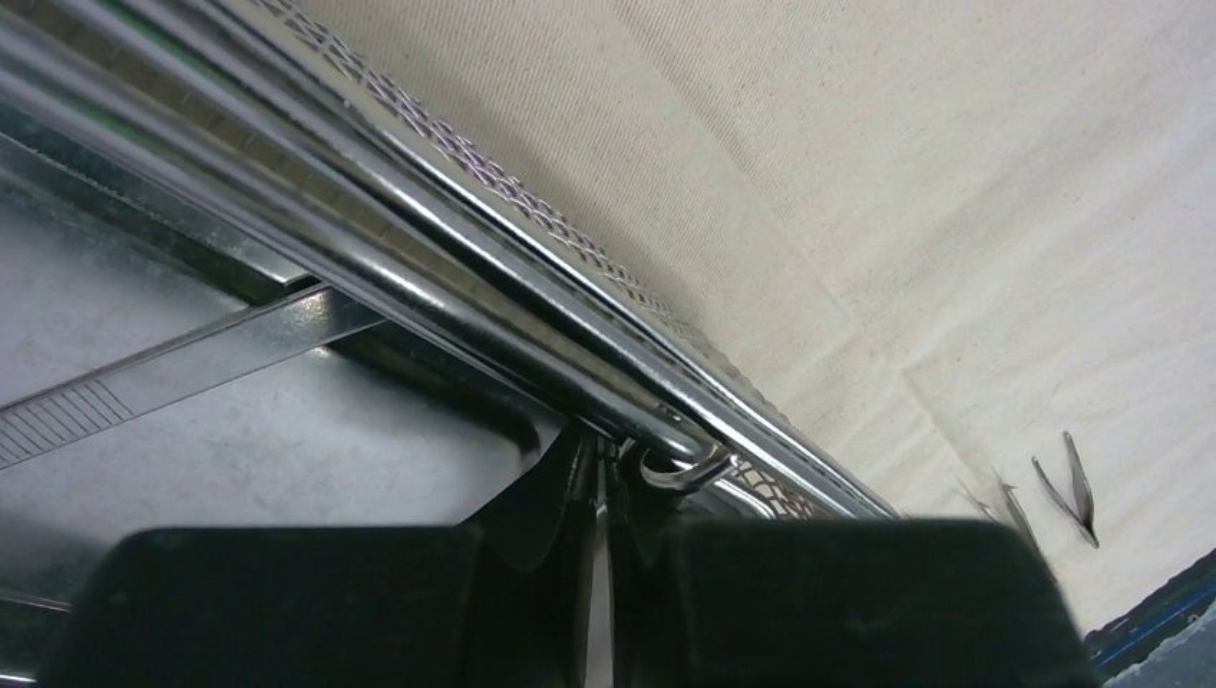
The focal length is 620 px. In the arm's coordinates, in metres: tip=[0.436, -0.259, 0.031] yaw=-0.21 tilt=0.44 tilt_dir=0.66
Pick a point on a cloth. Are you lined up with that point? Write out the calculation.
Cloth: at (896, 182)
Where the gripper would land: (589, 406)
Gap right in the picture ≈ 0.076 m
Gap up in the picture ≈ 0.051 m
Picture right, in the arm's axes = (cos(yaw), sin(yaw)) = (cos(-0.21), sin(-0.21)) = (0.978, -0.208)
Picture up, in the arm's axes = (-sin(yaw), cos(yaw)) = (0.208, 0.978)
Move = gap right × picture right + gap up × picture up = 0.076 × (0.978, -0.208) + 0.051 × (0.208, 0.978) = (0.085, 0.034) m
New position = tip + move = (0.436, -0.259) + (0.085, 0.034) = (0.521, -0.225) m
Length of the move = √(0.085² + 0.034²) = 0.092 m
Lined up (within 0.02 m)? 0.092 ≥ 0.02, so no
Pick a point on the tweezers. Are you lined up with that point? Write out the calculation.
Tweezers: at (1083, 516)
Where the gripper would land: (589, 406)
Gap right in the picture ≈ 0.231 m
Gap up in the picture ≈ -0.115 m
Picture right, in the arm's axes = (cos(yaw), sin(yaw)) = (cos(-0.21), sin(-0.21)) = (0.978, -0.208)
Picture up, in the arm's axes = (-sin(yaw), cos(yaw)) = (0.208, 0.978)
Move = gap right × picture right + gap up × picture up = 0.231 × (0.978, -0.208) + (-0.115) × (0.208, 0.978) = (0.202, -0.161) m
New position = tip + move = (0.436, -0.259) + (0.202, -0.161) = (0.638, -0.420) m
Length of the move = √(0.202² + (-0.161)²) = 0.258 m
Lined up (within 0.02 m)? 0.258 ≥ 0.02, so no
